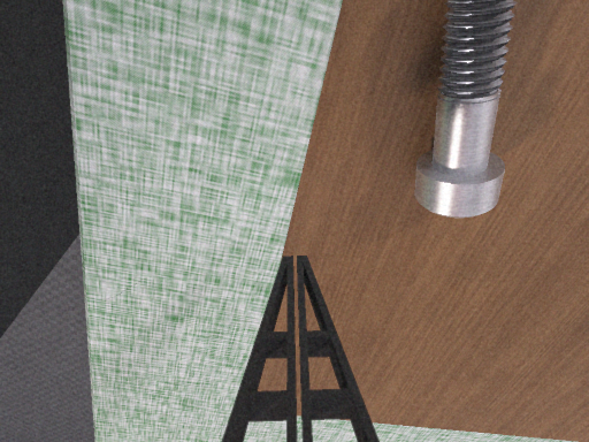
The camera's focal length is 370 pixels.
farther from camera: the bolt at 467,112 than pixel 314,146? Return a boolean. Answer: false
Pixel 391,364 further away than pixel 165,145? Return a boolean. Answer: true
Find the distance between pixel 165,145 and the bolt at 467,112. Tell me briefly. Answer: About 92 millimeters apart.
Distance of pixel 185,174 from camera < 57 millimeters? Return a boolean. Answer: false
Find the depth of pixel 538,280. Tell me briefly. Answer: That's 160 millimeters.
